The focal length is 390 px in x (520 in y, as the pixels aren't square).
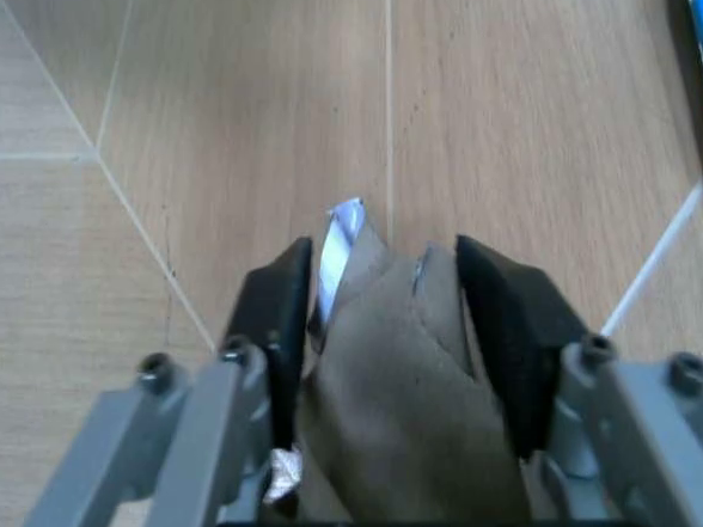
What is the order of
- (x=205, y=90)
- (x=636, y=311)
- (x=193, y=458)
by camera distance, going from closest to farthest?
(x=193, y=458), (x=636, y=311), (x=205, y=90)

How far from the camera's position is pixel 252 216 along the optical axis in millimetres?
186

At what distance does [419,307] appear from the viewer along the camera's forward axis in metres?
0.11

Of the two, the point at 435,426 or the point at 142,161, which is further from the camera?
the point at 142,161

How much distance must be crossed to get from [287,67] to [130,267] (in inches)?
4.36

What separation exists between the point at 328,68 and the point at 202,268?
10.2 centimetres

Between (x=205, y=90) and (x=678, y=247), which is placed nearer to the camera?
(x=678, y=247)

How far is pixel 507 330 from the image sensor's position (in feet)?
0.30

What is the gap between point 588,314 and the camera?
16.5 cm

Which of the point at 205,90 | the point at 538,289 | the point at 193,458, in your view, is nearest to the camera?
the point at 193,458

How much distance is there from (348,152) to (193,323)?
0.313ft

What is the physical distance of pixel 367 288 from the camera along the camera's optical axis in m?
0.12

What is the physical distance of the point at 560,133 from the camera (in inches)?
7.42

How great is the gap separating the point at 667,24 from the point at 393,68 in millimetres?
144

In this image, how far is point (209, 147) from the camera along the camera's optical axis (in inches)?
7.76

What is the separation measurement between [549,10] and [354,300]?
18.0 cm

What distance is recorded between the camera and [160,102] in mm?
206

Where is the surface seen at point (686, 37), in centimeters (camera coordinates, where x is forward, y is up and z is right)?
(19.8, 8.7, 17.2)

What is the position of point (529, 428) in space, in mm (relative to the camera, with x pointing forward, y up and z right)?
(85, -27, 39)

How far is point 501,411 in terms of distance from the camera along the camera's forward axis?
0.10 m

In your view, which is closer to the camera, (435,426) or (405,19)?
(435,426)

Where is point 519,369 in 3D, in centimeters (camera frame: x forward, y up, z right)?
(8.6, -1.8, 3.7)

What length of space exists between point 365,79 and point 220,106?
7.8cm
